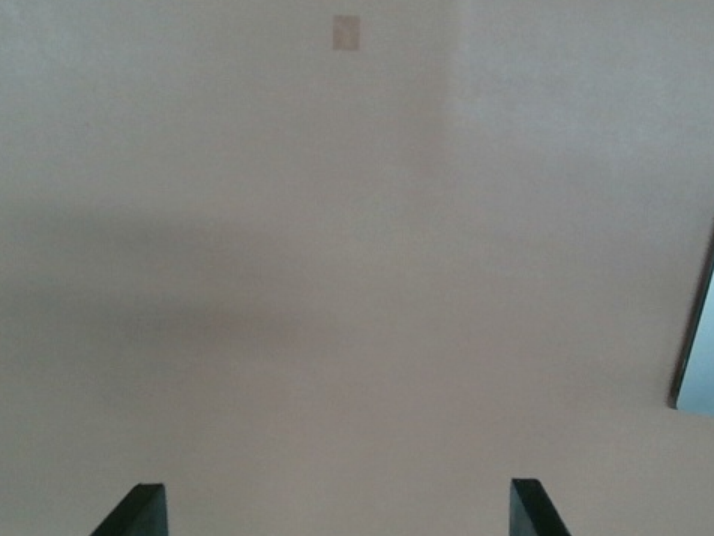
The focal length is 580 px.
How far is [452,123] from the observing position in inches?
20.94

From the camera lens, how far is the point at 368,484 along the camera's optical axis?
1.999 feet

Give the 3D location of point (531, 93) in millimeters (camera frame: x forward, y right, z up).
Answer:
(524, 159, 159)

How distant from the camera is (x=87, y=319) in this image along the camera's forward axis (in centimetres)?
57.9

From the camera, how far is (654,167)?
53.5 cm

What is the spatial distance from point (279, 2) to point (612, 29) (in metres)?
0.298

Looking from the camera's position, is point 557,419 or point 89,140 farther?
point 557,419

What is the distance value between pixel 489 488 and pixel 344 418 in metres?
0.174

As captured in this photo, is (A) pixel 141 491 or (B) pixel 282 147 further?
(B) pixel 282 147

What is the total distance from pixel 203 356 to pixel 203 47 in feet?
0.958

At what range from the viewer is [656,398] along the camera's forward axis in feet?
1.909

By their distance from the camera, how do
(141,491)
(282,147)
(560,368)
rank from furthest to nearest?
(560,368) → (282,147) → (141,491)

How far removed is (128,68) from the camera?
20.85 inches

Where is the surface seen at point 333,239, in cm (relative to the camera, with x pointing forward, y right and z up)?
(55.7, -2.2, 2.7)

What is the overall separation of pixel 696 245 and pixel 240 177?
17.40 inches

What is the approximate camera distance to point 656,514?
0.609 metres

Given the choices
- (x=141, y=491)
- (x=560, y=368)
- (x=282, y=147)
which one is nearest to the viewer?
(x=141, y=491)

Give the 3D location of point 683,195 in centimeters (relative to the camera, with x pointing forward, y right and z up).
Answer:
(53.9, 31.0, 6.9)

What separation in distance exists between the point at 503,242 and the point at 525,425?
194 millimetres

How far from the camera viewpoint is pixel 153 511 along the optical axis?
0.142m

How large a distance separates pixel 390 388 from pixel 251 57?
1.119ft

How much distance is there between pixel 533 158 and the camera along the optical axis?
0.536 meters

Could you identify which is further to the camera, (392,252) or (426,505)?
(426,505)
